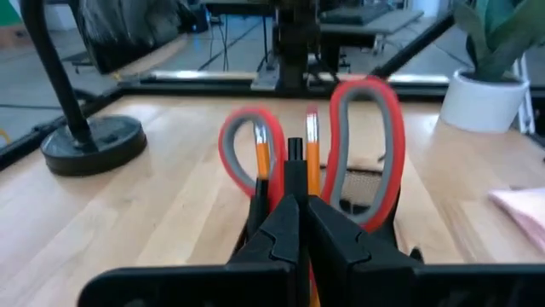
Q: Camera-wise, the post at (x=89, y=140) or the spot at (x=290, y=26), which is closer? Answer in a sentence.
A: Between the post at (x=89, y=140) and the spot at (x=290, y=26), the one more in the foreground is the post at (x=89, y=140).
Q: Estimate the camera's range to the spot at (x=281, y=94). Answer in a sentence.
A: The spot at (x=281, y=94) lies at roughly 56.0 centimetres from the camera.
Q: From this vantage point, how far off is the spot at (x=103, y=92)? Answer in a sentence.
A: The range from the camera to the spot at (x=103, y=92) is 56.9 centimetres.
Q: is the spot at (x=471, y=134) closer than 90 centimetres to the camera
A: Yes.
Q: Is the spot at (x=146, y=19) less than 12 centimetres away from where the picture was taken?
A: No.
Q: what's the real distance the post at (x=89, y=140) to the spot at (x=16, y=212)
Answer in a sentence.
A: The spot at (x=16, y=212) lies at a distance from the post at (x=89, y=140) of about 11.6 centimetres.
